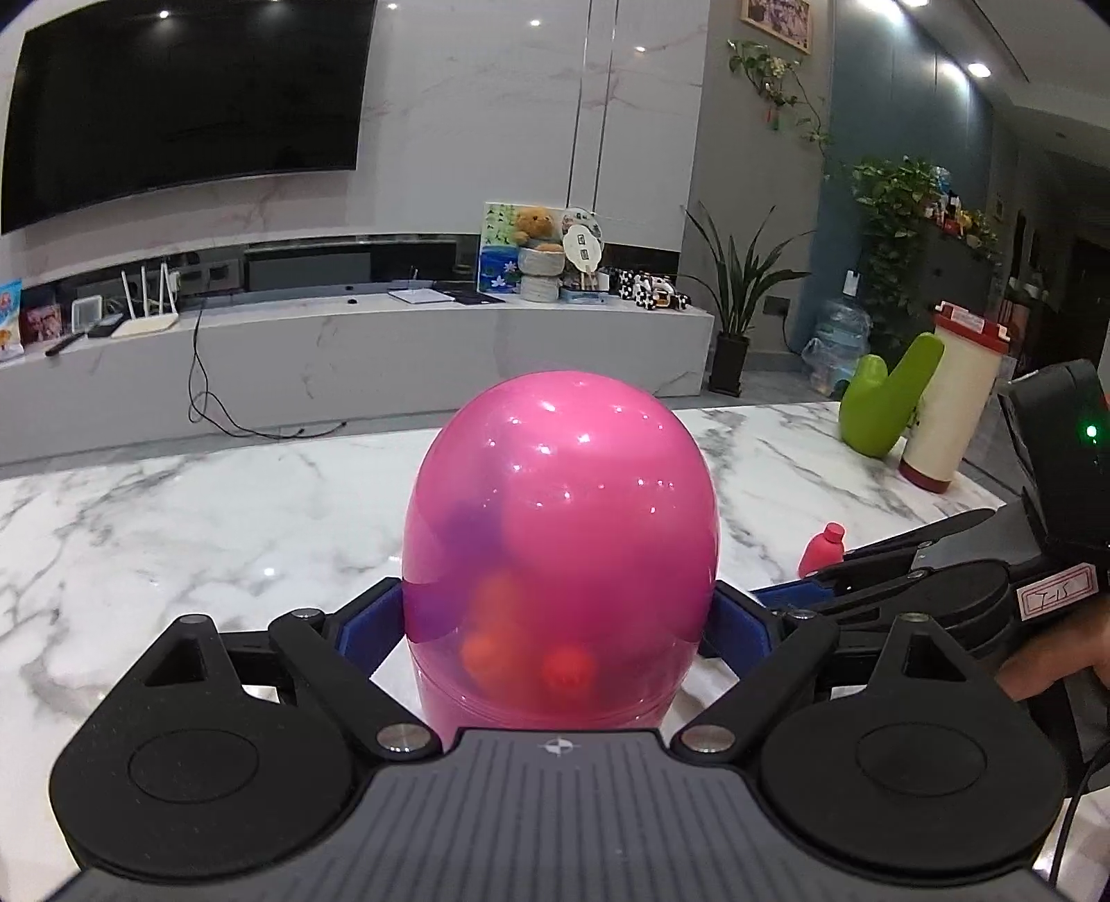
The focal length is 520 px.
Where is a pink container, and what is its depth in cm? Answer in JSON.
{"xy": [562, 547], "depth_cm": 9.9}
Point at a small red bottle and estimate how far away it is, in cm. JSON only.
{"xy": [821, 551], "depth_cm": 29.3}
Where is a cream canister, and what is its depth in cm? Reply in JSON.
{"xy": [954, 395], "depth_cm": 40.3}
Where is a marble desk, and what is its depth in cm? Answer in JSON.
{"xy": [207, 513], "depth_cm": 29.5}
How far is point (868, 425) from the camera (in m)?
0.488
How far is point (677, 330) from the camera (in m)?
1.670
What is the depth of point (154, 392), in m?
1.057
